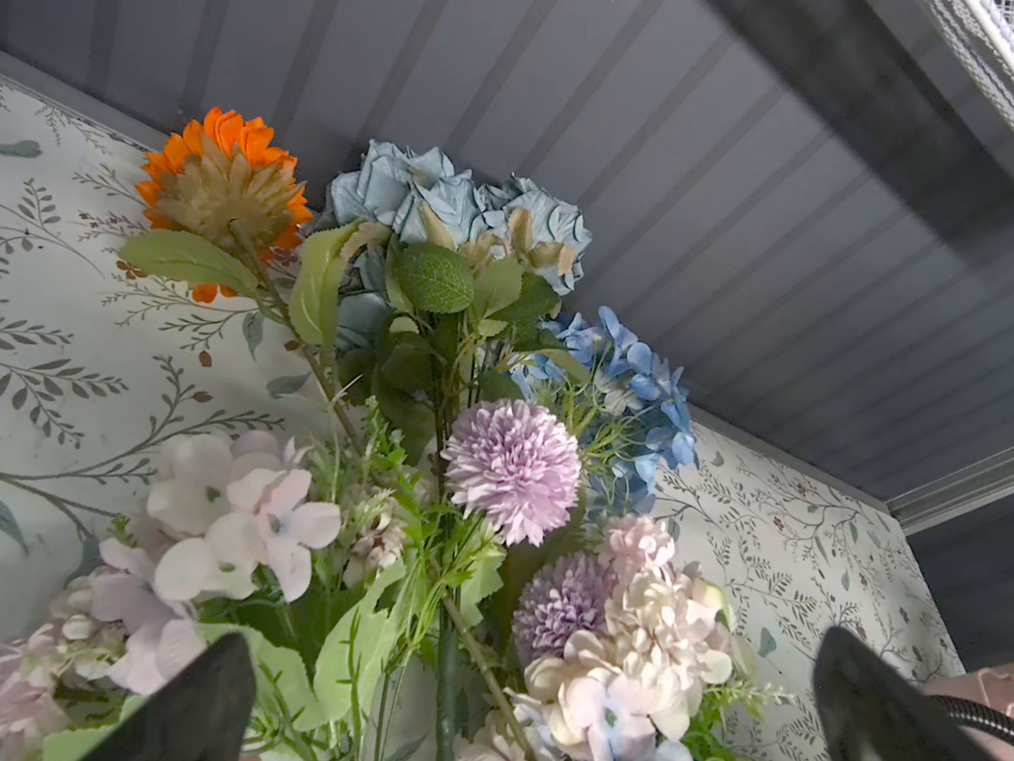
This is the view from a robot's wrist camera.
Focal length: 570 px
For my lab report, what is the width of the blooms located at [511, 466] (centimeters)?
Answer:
About 6.3 centimeters.
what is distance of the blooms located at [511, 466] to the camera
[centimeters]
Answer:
About 24.6 centimeters.
